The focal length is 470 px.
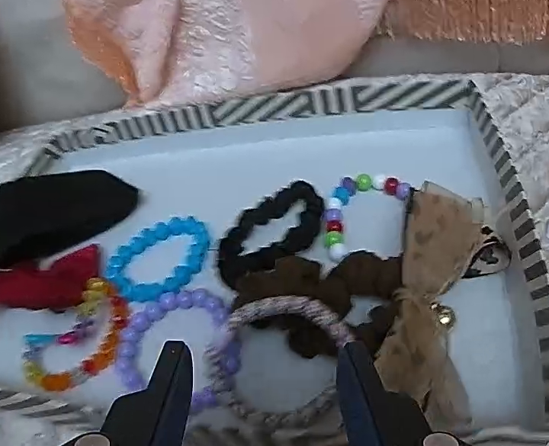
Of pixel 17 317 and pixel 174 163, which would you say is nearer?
pixel 17 317

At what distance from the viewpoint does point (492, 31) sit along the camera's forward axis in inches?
11.25

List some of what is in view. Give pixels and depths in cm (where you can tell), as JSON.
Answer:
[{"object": "rainbow bead bracelet", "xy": [93, 344]}, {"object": "striped-rim tray", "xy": [528, 245], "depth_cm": 16.3}, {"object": "braided ring hair tie", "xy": [284, 304]}]

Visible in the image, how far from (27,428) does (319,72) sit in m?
0.30

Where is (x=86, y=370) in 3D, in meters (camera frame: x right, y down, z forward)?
(-0.085, 0.066, 0.193)

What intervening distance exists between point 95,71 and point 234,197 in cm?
28.1

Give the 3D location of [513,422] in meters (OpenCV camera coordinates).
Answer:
(0.080, 0.065, 0.131)

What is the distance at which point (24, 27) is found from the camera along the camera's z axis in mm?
423

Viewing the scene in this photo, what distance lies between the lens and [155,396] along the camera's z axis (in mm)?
91

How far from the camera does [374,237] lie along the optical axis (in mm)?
219

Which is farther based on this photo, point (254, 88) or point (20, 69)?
point (20, 69)

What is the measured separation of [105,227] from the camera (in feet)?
0.87

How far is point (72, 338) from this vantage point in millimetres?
209

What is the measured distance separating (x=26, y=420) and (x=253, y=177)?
0.18 m

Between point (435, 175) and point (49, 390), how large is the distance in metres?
0.22

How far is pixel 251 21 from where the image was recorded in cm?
33.5

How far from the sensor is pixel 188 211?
26.5 cm

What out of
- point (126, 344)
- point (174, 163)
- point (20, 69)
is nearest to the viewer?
point (126, 344)
